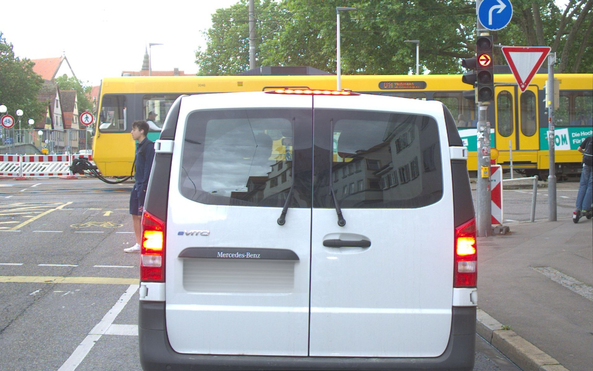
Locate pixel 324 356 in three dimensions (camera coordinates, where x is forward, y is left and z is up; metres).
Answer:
(5.45, -0.15, -0.89)

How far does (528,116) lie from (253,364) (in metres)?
30.5

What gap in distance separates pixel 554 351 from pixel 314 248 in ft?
10.5

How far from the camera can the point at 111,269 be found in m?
13.1

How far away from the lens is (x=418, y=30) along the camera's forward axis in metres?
41.7

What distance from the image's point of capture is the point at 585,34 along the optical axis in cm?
4685

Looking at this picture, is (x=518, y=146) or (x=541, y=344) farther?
(x=518, y=146)

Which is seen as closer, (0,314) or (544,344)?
(544,344)

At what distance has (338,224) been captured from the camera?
545 cm

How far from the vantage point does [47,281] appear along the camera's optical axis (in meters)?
11.9

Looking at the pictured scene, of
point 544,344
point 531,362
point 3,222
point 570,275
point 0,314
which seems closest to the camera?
point 531,362

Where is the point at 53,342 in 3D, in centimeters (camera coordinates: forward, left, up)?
(843, 192, -127)

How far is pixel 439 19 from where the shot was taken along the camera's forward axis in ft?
137

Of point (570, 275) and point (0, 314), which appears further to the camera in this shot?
point (570, 275)

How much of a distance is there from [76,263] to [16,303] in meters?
3.20

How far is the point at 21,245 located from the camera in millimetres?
15781

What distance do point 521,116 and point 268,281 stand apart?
1222 inches

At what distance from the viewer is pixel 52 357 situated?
26.0 ft

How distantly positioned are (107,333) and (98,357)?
3.08 feet

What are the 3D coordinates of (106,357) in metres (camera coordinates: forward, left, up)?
(8.02, 1.43, -1.32)

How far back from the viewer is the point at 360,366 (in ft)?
18.0

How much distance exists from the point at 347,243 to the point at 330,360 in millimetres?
608

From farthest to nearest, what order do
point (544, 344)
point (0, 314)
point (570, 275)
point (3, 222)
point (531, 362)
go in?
point (3, 222) → point (570, 275) → point (0, 314) → point (544, 344) → point (531, 362)
